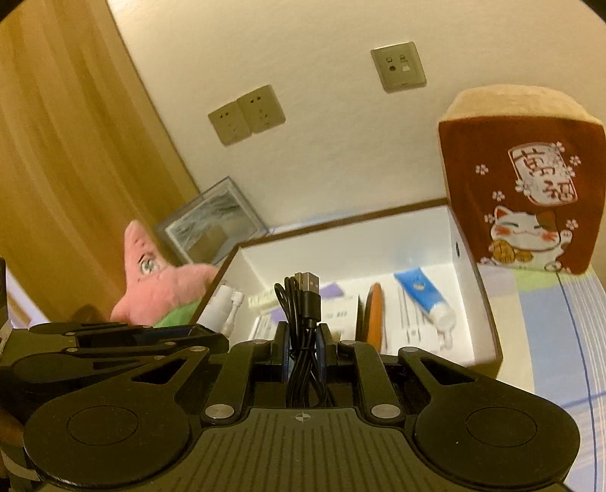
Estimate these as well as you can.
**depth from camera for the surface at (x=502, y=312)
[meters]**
0.300 meters

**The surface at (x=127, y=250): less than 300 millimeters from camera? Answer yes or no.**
No

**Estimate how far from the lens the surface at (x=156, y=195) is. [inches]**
23.2 inches

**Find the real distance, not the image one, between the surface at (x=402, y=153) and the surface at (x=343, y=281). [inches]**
11.4 inches

